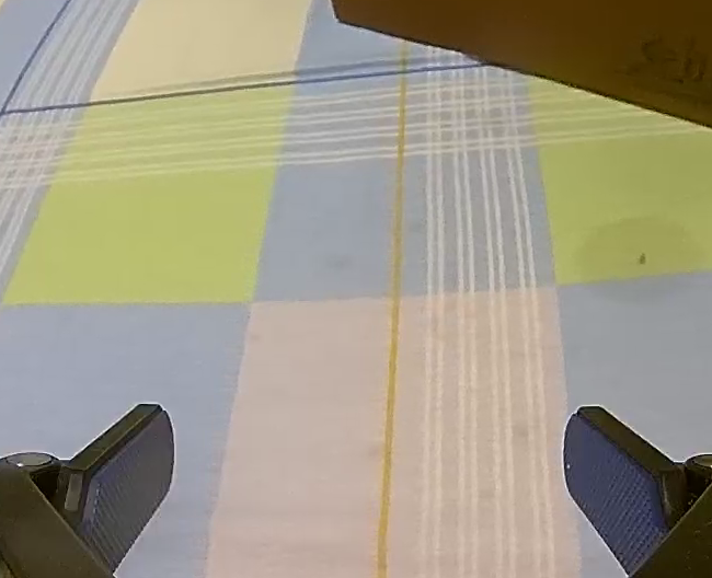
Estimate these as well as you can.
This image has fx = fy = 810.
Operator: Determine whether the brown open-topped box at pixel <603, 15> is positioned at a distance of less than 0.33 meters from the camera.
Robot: No
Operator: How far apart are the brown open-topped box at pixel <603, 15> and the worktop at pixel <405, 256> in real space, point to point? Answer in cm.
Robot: 16.9 centimeters
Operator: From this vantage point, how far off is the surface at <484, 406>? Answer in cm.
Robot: 34.3 centimeters or so.
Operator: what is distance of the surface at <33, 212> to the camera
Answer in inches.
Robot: Around 18.5 inches.
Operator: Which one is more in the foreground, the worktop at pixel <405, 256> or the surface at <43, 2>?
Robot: Going with the worktop at pixel <405, 256>.
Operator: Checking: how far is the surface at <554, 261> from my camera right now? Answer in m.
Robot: 0.387 meters or so.
